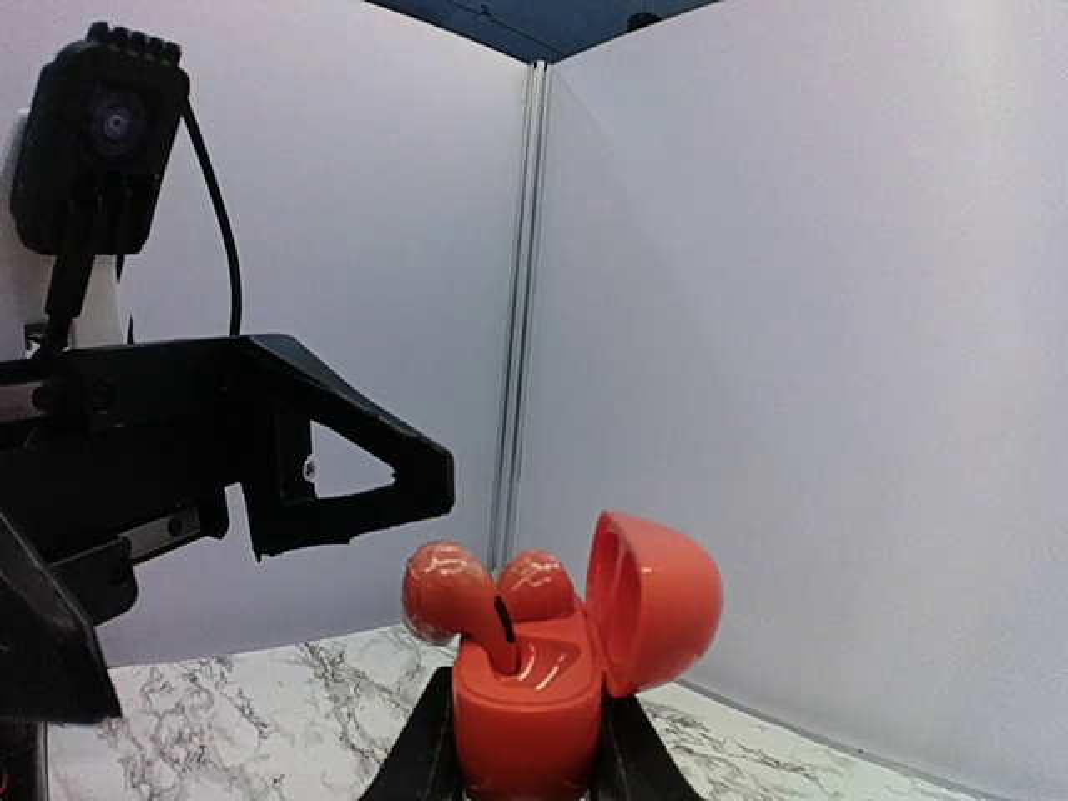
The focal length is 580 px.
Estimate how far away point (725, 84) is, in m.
0.674
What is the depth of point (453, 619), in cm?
7.8
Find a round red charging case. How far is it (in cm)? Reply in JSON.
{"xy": [528, 726], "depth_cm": 6.2}
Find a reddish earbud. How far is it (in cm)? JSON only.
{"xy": [451, 593], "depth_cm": 7.8}
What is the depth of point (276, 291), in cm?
69.8
